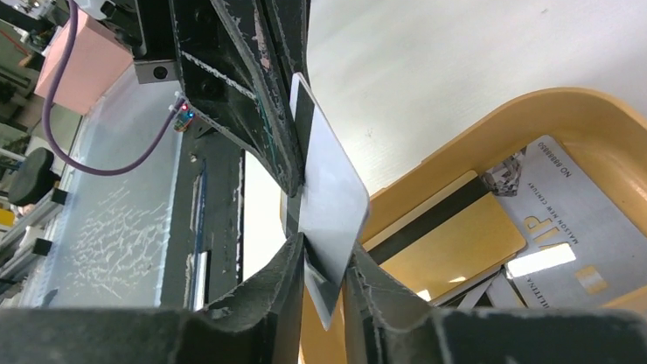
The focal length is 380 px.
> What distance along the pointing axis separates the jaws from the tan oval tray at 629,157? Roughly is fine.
Approximately 4 centimetres.
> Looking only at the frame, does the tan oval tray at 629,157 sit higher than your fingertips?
Yes.
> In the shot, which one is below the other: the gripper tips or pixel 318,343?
Pixel 318,343 appears below the gripper tips in the shot.
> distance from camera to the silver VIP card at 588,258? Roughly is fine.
Looks like 17 centimetres.
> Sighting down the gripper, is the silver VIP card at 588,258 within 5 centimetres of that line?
no
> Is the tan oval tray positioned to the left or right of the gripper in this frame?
The tan oval tray? right.
